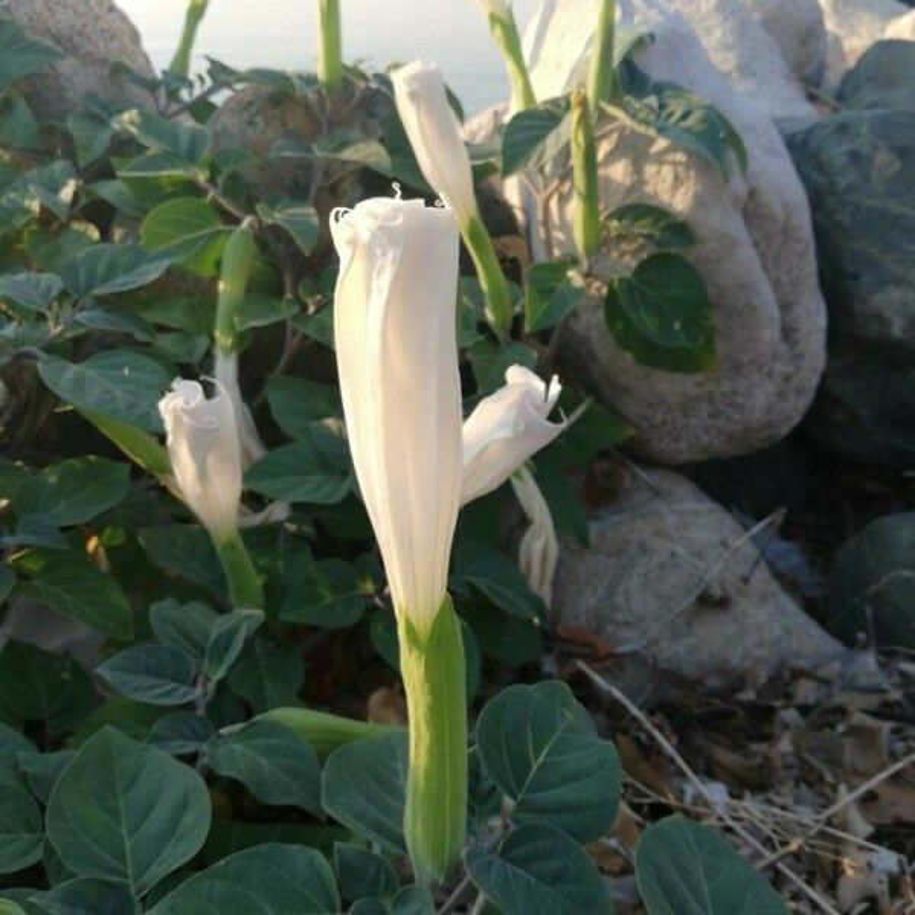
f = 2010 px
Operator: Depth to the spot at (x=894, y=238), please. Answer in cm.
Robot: I'd estimate 108.6 centimetres.
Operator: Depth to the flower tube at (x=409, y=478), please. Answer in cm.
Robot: I'd estimate 49.4 centimetres.
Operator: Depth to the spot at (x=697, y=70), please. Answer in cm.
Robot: I'd estimate 104.6 centimetres.
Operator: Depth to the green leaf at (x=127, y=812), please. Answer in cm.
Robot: I'd estimate 57.6 centimetres.
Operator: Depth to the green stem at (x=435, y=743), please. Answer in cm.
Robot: I'd estimate 53.5 centimetres.
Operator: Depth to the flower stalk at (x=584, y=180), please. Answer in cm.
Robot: I'd estimate 90.4 centimetres.
